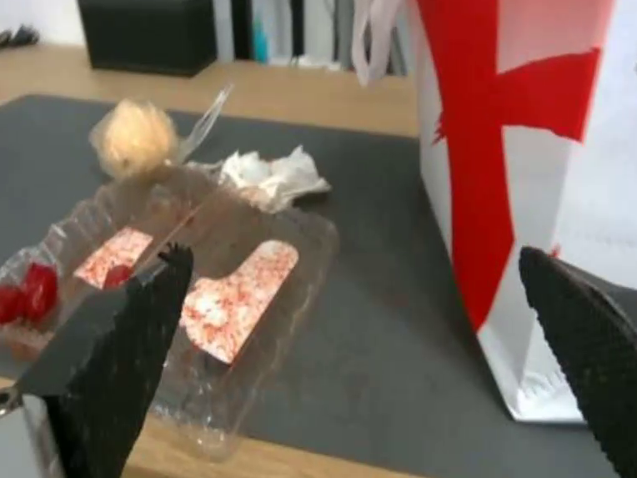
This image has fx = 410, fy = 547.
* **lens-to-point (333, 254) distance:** 37 centimeters.
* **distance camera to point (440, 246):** 39 centimeters.
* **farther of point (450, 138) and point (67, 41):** Point (67, 41).
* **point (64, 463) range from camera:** 7 centimeters.
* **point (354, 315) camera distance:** 32 centimeters.
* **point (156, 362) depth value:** 10 centimeters.
